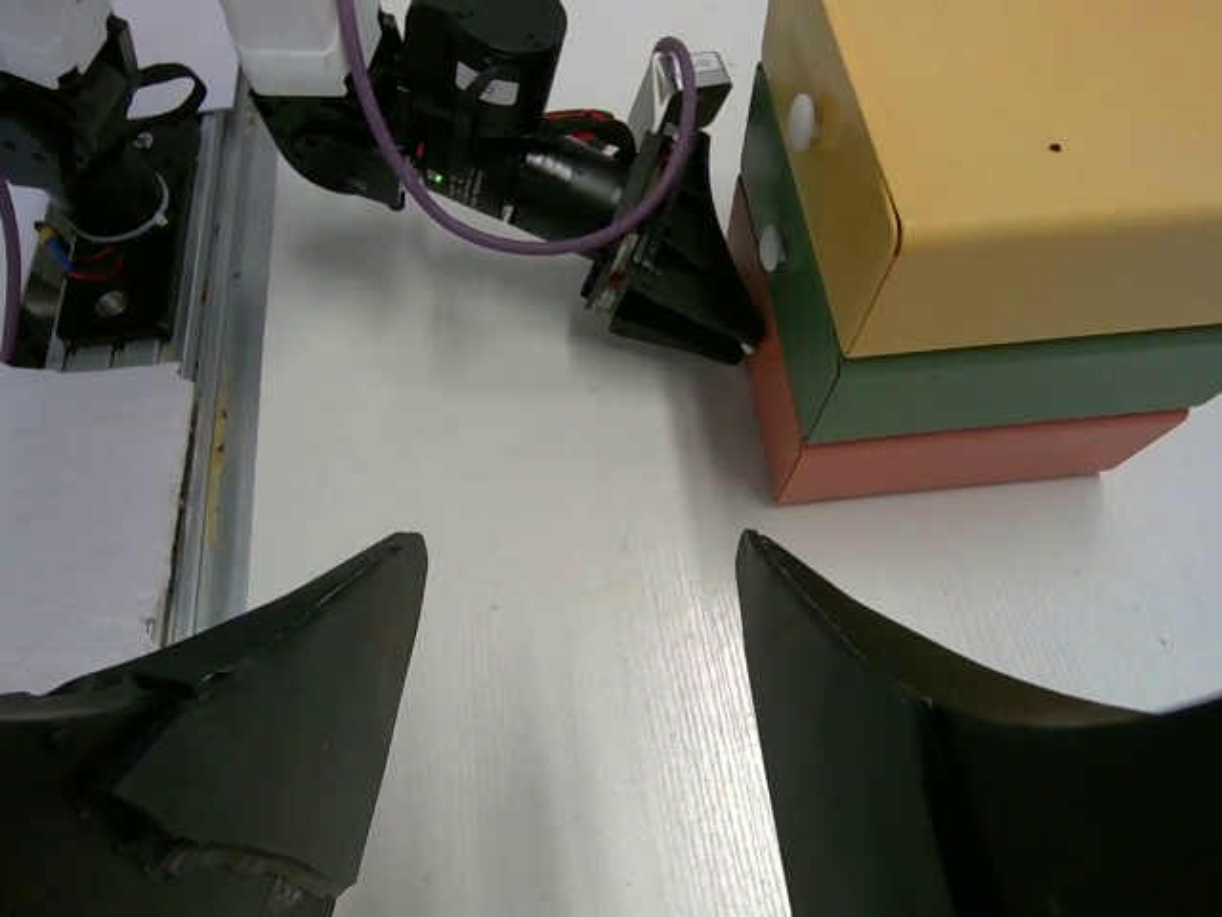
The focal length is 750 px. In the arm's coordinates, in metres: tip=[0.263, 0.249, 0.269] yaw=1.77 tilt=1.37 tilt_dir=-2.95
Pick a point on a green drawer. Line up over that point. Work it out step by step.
Green drawer: at (1152, 371)
Where the gripper would land: (588, 739)
Offset right in the picture ≈ 0.241 m
Offset up in the picture ≈ 0.133 m
Picture right, in the arm's axes = (cos(yaw), sin(yaw)) = (cos(1.77), sin(1.77)) = (-0.198, 0.980)
Picture up, in the arm's axes = (-sin(yaw), cos(yaw)) = (-0.980, -0.198)
Move = offset right * picture right + offset up * picture up = 0.241 * (-0.198, 0.980) + 0.133 * (-0.980, -0.198) = (-0.178, 0.210) m
Target = tip + move = (0.263, 0.249) + (-0.178, 0.210) = (0.085, 0.459) m
Distance to move = sqrt((-0.178)^2 + 0.210^2) = 0.275 m
Lined up to begin with (within 0.02 m)? 0.275 >= 0.02, so no
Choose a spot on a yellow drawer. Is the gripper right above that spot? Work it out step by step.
Yellow drawer: at (1007, 176)
Where the gripper would land: (588, 739)
Offset right in the picture ≈ 0.134 m
Offset up in the picture ≈ 0.141 m
Picture right, in the arm's axes = (cos(yaw), sin(yaw)) = (cos(1.77), sin(1.77)) = (-0.198, 0.980)
Picture up, in the arm's axes = (-sin(yaw), cos(yaw)) = (-0.980, -0.198)
Move = offset right * picture right + offset up * picture up = 0.134 * (-0.198, 0.980) + 0.141 * (-0.980, -0.198) = (-0.165, 0.103) m
Target = tip + move = (0.263, 0.249) + (-0.165, 0.103) = (0.098, 0.352) m
Distance to move = sqrt((-0.165)^2 + 0.103^2) = 0.195 m
Lined up (within 0.02 m)? 0.195 >= 0.02, so no
